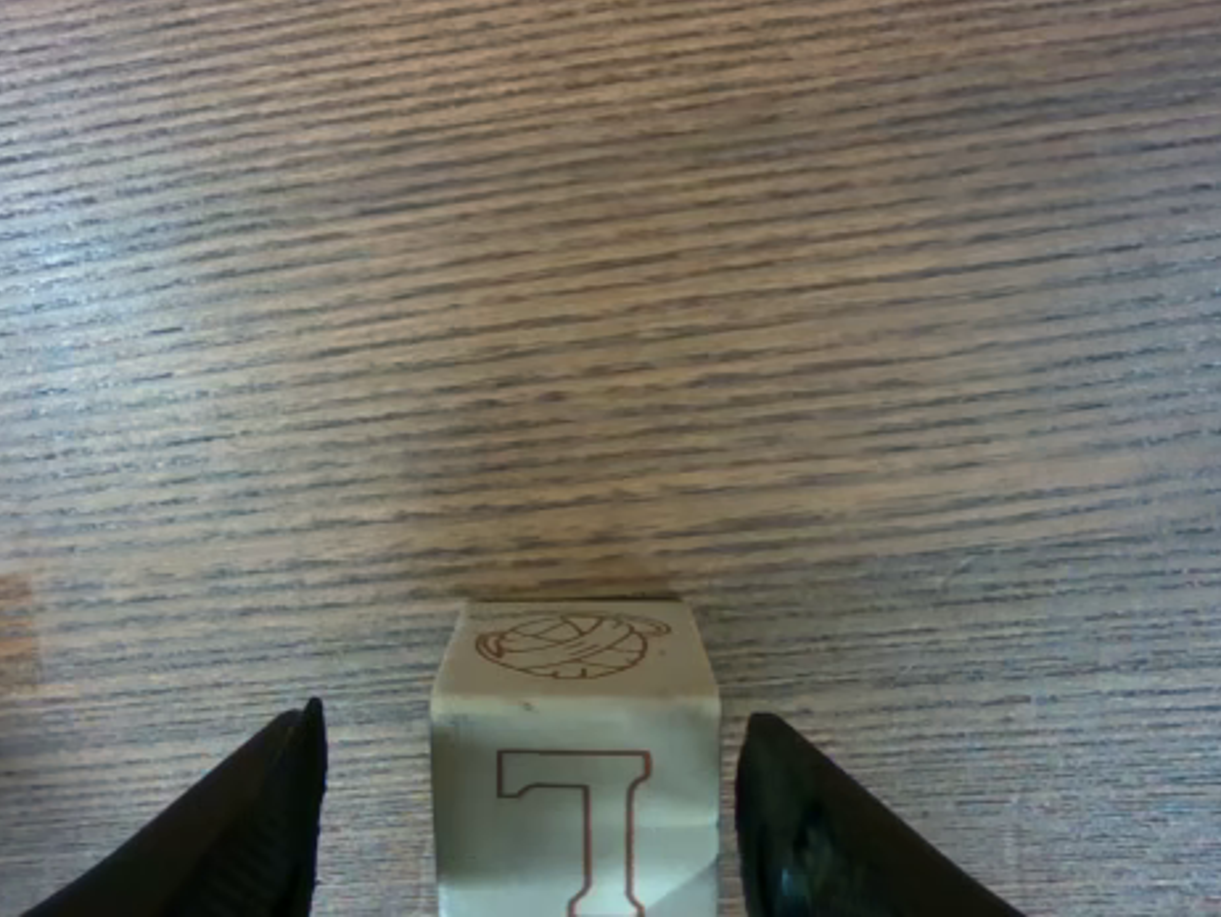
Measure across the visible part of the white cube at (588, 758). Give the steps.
True size ≈ 2.9 cm
Endpoints: (434, 758), (717, 758)
Apparent size = 717 - 434 = 283 px
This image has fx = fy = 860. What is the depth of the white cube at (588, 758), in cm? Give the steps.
Distance = focal length × true size / apparent size = 860 × 2.9 / 283 = 8.8 cm
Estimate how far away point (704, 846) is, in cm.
8.7
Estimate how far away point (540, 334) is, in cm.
11.1
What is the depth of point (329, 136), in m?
0.108
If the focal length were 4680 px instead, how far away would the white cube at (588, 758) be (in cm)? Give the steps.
Distance = focal length × true size / apparent size = 4680 × 2.9 / 283 = 48.0 cm
